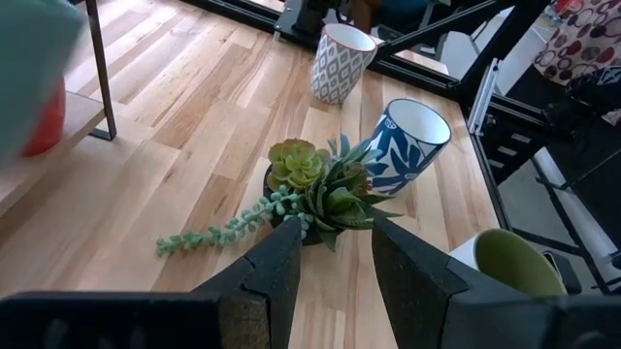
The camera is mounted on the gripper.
Question: The arm must reach the thin black post at pixel (100, 61), starting from the grey-patterned mug at pixel (347, 47); which direction across the image is that, right or left?
Answer: Left.

Question: With one ping from a sonar on the camera, would it pick up the echo off the grey-patterned mug at pixel (347, 47) before the one off the plant at pixel (301, 163)?
Answer: No.

Question: Sorting the thin black post at pixel (100, 61) and the blue-flowered mug at pixel (410, 137) by pixel x in descending order, which comes first, the thin black post at pixel (100, 61) or the blue-flowered mug at pixel (410, 137)?
Answer: The blue-flowered mug.

Question: Would the camera flash's light be stronger by the time it reached the grey-patterned mug at pixel (347, 47) than at the plant at pixel (301, 163)?
Answer: No.

Question: Tap the plant at pixel (301, 163) on its right side, camera view. Does the plant at pixel (301, 163) end up farther or closer, relative to the blue-flowered mug at pixel (410, 137)?
Answer: Farther.

